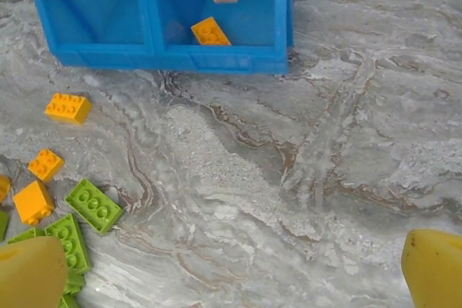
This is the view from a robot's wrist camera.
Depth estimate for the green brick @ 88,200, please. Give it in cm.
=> 39.0 cm
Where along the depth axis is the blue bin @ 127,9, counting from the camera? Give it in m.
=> 0.556 m
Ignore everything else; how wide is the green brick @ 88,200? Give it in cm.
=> 3.2 cm
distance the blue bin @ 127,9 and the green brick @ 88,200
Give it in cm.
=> 30.5 cm
